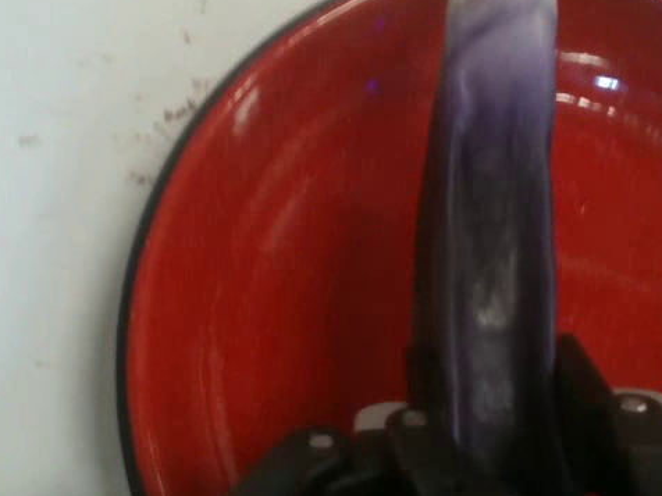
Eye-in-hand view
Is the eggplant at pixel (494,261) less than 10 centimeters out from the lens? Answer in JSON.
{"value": false}
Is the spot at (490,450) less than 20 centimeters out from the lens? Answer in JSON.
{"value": true}
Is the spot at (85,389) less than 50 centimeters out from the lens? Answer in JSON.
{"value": true}
